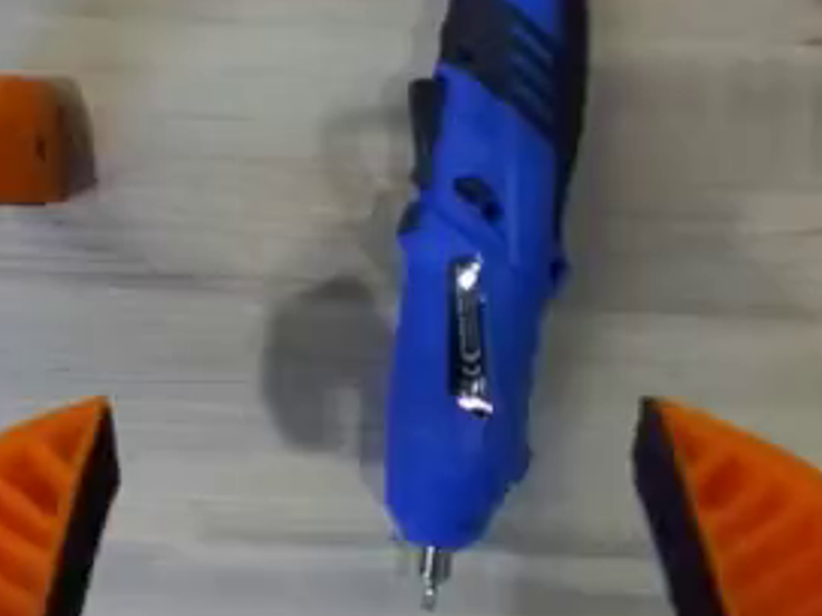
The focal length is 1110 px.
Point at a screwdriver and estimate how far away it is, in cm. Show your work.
Pixel: (497, 104)
Edge pixels: (401, 246), (566, 264)
Size in the image = sqrt((566 - 401)^2 + (264 - 246)^2) = 166 px
Physical size: about 5.3 cm
Distance from the camera = focal length * physical size / size in the image = 1110 * 5.3 / 166 = 35.4 cm
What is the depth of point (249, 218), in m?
0.38
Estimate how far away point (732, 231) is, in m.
0.38
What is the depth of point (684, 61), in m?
0.37
